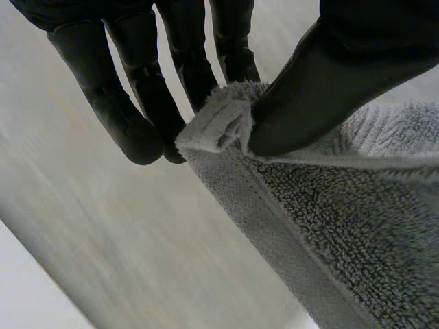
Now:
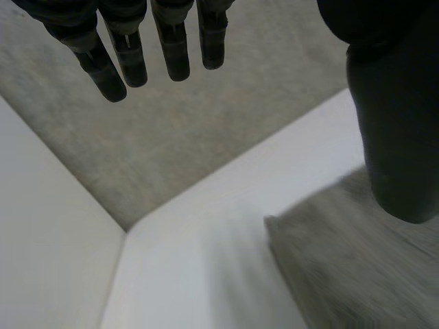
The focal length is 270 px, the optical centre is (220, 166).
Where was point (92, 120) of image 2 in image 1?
[149, 296]
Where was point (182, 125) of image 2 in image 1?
[245, 286]
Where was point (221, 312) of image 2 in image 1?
out of view
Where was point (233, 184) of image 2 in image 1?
out of view
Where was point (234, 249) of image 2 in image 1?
out of view
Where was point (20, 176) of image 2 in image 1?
out of view
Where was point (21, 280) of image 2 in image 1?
out of view
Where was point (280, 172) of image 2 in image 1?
out of view
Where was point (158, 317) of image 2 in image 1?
out of view
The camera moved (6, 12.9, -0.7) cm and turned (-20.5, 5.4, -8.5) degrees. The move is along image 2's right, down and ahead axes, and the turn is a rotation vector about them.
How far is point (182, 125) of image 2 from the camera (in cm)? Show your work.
In image 1: (245, 286)
Lens distortion: small
Corrected for the turn = (245, 286) rotated by (20.5, -5.4, 8.5) degrees = (209, 183)
Shift in y = 183 - 125 = 58 px
Pixels from centre = 183 - 166 = 17 px
Depth = (focal length * move down - pixels from centre * move ahead) / shift = (270 * 12.9 - 17 * (-0.7)) / 58 = (3483 - (-11.9)) / 58 = 3494.9 / 58 = 60.3 cm
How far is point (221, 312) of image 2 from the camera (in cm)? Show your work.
In image 1: out of view, so can't triangulate
Depth by eye ~ 28.6 cm
